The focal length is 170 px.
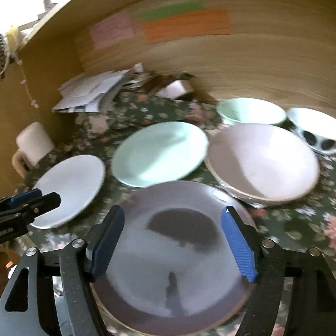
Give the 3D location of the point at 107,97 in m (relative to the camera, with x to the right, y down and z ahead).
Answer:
(-0.125, -0.145, 0.318)

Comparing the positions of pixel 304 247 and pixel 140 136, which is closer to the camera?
pixel 304 247

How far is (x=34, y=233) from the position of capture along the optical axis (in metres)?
0.25

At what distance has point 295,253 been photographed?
0.06 meters

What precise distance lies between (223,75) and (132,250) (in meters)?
0.40

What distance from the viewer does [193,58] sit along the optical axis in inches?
13.59

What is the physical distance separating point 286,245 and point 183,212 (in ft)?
0.45

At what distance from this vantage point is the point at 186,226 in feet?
0.66

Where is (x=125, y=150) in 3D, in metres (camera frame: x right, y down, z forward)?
(-0.089, -0.035, 0.355)

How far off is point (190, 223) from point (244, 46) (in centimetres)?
36.7

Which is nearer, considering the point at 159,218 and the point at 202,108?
the point at 159,218

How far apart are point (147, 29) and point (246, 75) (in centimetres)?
26.8

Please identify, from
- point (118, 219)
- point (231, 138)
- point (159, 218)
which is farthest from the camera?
point (231, 138)

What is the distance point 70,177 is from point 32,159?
4.59 inches

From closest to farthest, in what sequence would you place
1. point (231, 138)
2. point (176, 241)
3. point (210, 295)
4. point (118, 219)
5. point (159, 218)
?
point (118, 219) → point (210, 295) → point (176, 241) → point (159, 218) → point (231, 138)

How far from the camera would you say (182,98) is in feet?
1.20

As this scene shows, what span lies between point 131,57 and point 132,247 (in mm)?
451

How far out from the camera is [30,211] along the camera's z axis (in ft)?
0.43

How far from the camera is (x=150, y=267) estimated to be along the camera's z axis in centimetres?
17.2

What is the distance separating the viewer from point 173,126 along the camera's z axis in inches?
14.59

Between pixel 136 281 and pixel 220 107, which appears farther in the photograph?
pixel 220 107

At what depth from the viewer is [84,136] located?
422 millimetres

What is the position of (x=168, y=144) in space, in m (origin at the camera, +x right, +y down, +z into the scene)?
(0.000, -0.047, 0.346)
